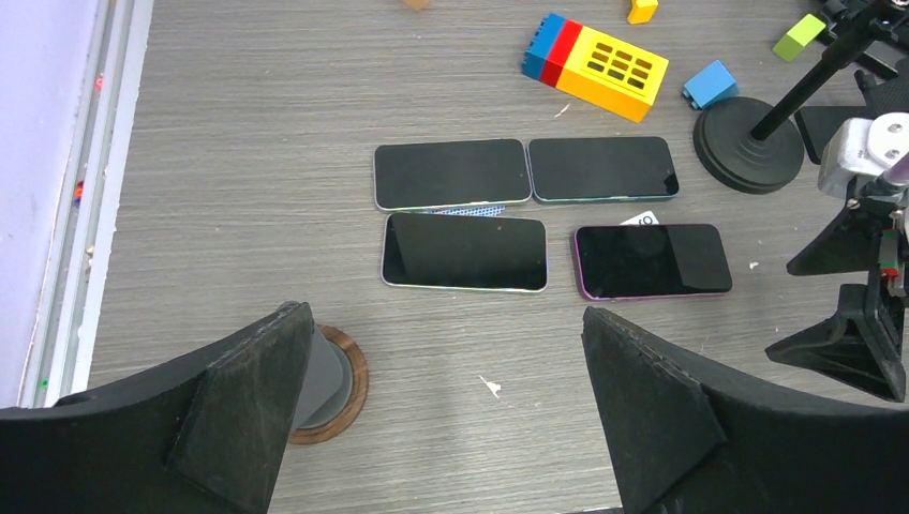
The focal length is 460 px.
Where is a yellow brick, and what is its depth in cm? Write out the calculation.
Position in the image: (613, 74)
Edge pixels: (569, 56), (656, 93)
Apparent size = sqrt((656 - 569)**2 + (93 - 56)**2) = 95 px
Actual size ~ 9.5 cm
Depth = focal length * actual size / apparent size = 460 * 9.5 / 95 = 46.0 cm
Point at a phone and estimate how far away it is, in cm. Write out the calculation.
Position in the image: (456, 252)
Edge pixels: (384, 248), (545, 256)
Apparent size = sqrt((545 - 384)**2 + (256 - 248)**2) = 161 px
Actual size ~ 14.5 cm
Depth = focal length * actual size / apparent size = 460 * 14.5 / 161 = 41.4 cm
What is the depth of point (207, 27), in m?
0.485
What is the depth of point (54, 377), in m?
0.375
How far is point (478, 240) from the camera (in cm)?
41.9
